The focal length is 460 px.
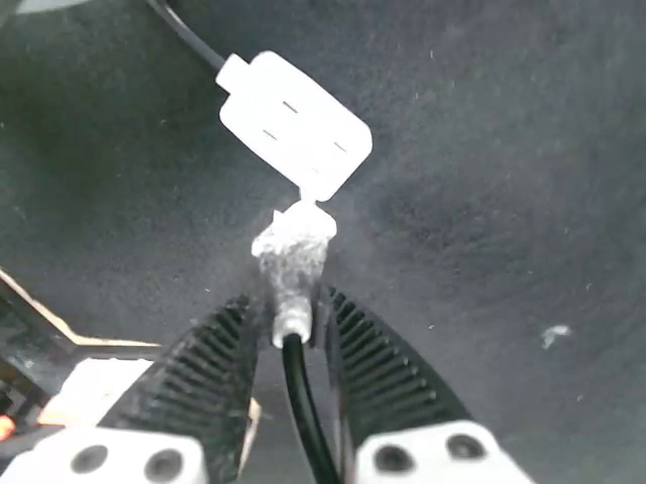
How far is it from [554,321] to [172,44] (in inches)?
7.89

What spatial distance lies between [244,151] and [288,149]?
32mm

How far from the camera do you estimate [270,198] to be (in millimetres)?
192

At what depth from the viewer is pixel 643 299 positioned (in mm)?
204

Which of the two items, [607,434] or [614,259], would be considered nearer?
[614,259]

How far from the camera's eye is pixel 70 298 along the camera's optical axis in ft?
0.74

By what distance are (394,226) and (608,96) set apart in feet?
0.29

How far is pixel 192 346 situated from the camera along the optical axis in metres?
0.10

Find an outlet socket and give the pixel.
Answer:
(296, 122)

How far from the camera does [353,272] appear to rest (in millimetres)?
208

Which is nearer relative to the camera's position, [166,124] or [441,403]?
[441,403]

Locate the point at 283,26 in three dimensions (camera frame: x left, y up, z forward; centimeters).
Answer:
(1.2, 7.2, 15.8)

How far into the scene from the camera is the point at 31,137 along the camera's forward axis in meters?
0.19

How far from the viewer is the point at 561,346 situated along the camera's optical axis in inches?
8.70

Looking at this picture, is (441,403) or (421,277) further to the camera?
(421,277)

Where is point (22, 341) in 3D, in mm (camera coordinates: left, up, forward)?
(155, -55, 242)

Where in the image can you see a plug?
(294, 248)

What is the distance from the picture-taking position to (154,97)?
17.4cm

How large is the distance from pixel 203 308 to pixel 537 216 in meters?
0.15
